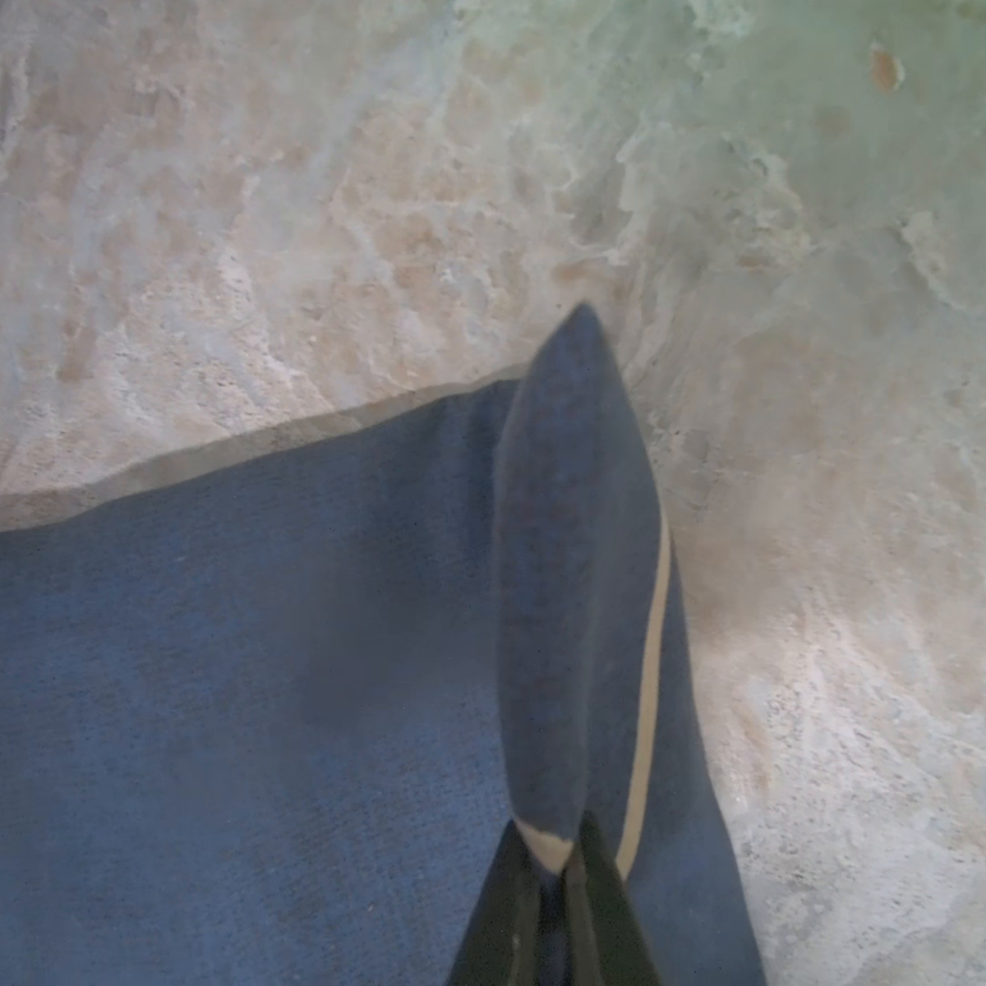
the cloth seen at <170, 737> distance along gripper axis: 4.6 centimeters
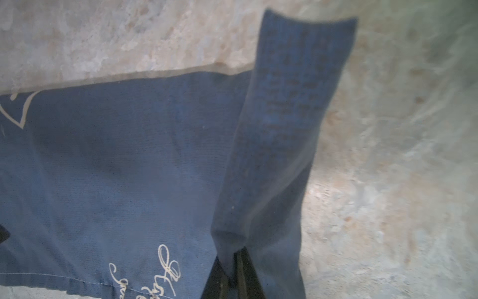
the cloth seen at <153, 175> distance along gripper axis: 7.5 centimeters
